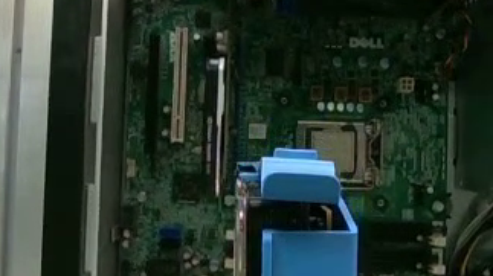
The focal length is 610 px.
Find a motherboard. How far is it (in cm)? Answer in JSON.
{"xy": [287, 67], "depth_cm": 45.9}
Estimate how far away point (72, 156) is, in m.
0.30
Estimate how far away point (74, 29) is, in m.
0.31
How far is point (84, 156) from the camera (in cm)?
30.3
